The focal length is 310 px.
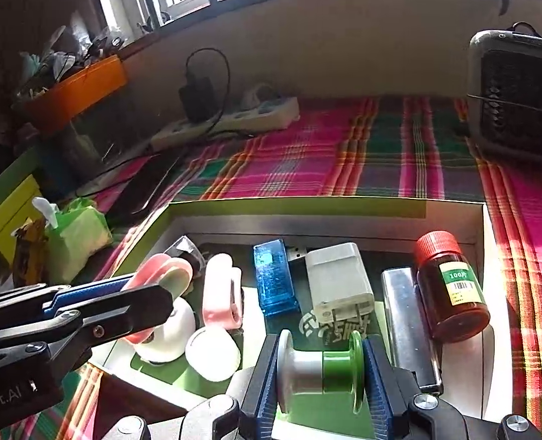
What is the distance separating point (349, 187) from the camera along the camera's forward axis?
265mm

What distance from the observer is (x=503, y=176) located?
0.22 m

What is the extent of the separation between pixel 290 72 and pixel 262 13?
0.12 meters

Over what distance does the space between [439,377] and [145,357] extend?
167mm

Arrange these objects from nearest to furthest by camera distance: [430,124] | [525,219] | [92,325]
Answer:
[92,325], [525,219], [430,124]

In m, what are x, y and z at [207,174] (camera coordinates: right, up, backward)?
(-0.075, 0.054, -0.357)

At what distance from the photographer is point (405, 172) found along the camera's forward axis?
10.29 inches

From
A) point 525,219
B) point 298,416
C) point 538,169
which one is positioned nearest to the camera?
point 298,416

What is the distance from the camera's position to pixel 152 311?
4.97 inches

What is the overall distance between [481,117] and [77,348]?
13.51 inches

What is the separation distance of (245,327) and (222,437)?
4.40 inches

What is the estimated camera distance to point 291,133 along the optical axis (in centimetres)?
39.3

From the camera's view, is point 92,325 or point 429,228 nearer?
point 92,325

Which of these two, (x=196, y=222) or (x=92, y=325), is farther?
(x=196, y=222)

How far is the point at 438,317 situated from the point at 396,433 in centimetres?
7.7

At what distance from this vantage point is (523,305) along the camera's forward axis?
12.9 centimetres

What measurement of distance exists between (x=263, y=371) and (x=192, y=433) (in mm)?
33

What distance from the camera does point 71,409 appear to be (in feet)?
0.54

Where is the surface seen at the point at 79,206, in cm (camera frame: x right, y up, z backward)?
(-26.3, 2.8, -36.4)

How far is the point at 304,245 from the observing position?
21.7 cm

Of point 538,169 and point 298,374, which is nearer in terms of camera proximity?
point 298,374

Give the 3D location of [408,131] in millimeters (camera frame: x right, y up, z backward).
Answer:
(157, 110, -330)

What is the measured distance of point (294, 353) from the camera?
0.352 ft
